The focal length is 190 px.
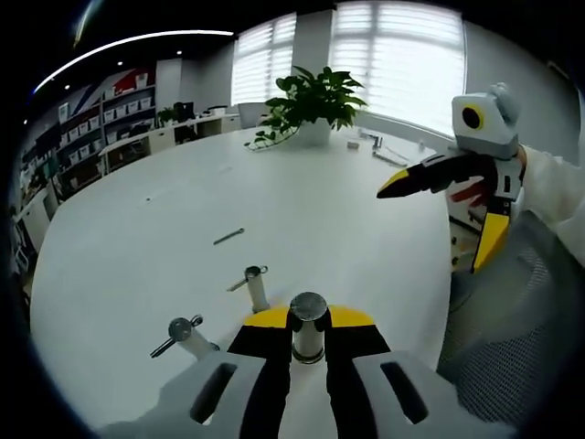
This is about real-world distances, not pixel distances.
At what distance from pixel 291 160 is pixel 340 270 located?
1.437ft

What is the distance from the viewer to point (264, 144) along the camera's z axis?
0.74 metres

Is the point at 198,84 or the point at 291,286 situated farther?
the point at 198,84

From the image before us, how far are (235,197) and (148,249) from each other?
0.658 feet

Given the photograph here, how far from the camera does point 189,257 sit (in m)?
0.23

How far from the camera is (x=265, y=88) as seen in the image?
2.73 metres

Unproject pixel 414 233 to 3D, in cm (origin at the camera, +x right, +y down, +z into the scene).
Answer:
(19.8, 1.9, 31.1)

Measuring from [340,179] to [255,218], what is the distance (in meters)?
0.26

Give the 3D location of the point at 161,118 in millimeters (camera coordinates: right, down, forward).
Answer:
(-2266, -1646, 2075)

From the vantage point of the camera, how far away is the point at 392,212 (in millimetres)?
365

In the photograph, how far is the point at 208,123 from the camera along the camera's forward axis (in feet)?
8.95

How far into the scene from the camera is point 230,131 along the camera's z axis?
8.782 ft

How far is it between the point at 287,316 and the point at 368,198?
357mm

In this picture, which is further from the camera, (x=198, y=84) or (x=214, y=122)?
(x=198, y=84)

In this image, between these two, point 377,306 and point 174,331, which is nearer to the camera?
point 174,331

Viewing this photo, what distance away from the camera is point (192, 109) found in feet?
8.59

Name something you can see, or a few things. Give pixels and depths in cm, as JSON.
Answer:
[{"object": "upright metal pin", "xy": [308, 324], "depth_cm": 9.3}]

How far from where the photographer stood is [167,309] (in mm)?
160
